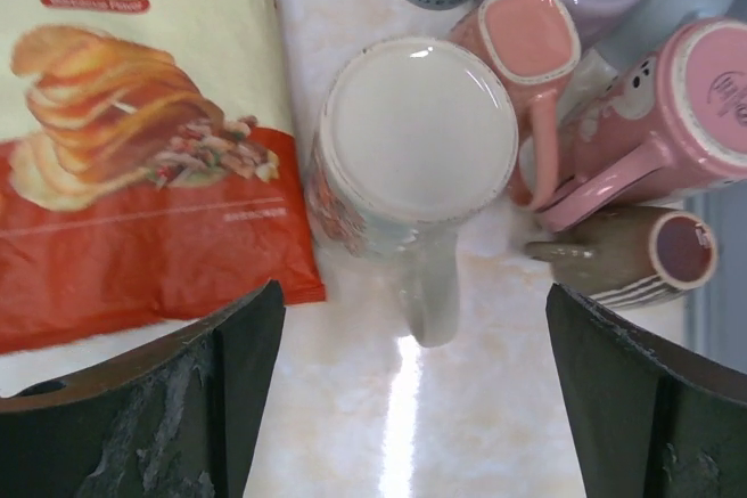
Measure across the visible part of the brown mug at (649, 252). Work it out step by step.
True size ≈ 9.6 cm
Endpoints: (551, 269), (715, 242)
Size in the image = √((715 − 551)² + (269 − 242)²) = 166 px
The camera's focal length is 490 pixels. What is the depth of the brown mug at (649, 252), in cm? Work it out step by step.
Distance from the camera = focal length × true size ÷ size in the image = 490 × 9.6 ÷ 166 = 28.3 cm
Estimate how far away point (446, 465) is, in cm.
29.8
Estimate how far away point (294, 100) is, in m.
0.309
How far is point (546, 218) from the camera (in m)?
0.294
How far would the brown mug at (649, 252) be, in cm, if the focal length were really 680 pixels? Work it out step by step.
Distance from the camera = focal length × true size ÷ size in the image = 680 × 9.6 ÷ 166 = 39.3 cm
